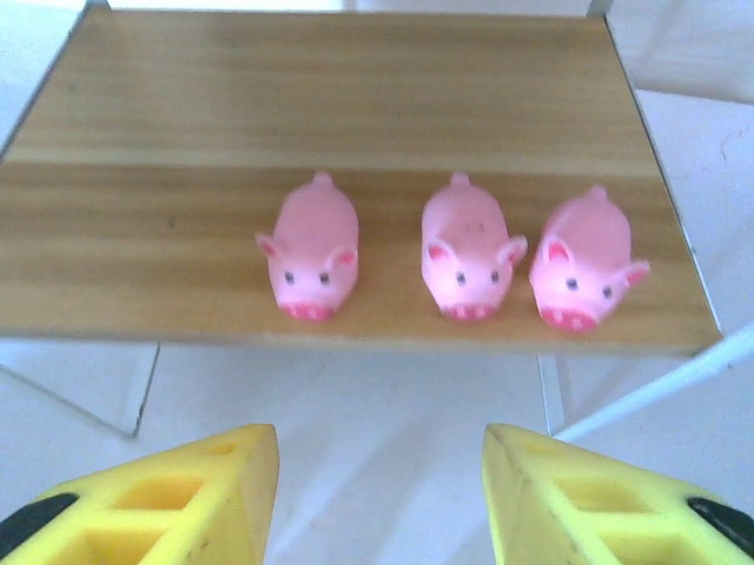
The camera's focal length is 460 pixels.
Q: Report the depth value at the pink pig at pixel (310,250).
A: 15.0 centimetres
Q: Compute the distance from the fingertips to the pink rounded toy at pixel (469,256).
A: 7.5 centimetres
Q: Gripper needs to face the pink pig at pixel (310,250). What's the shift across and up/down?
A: Left: 2.3 centimetres, up: 1.4 centimetres
